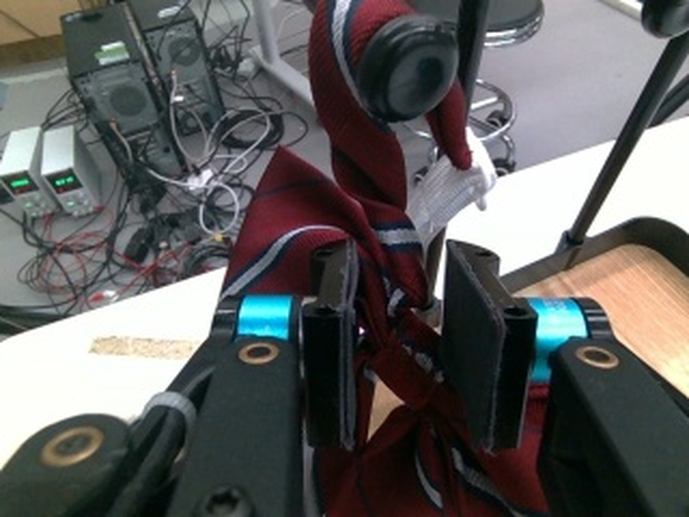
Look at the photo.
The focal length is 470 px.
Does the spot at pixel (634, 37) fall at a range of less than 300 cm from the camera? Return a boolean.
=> true
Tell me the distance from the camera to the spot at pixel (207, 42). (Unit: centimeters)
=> 188 cm
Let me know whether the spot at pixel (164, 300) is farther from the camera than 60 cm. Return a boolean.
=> false
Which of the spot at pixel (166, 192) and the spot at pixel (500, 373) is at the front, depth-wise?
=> the spot at pixel (500, 373)
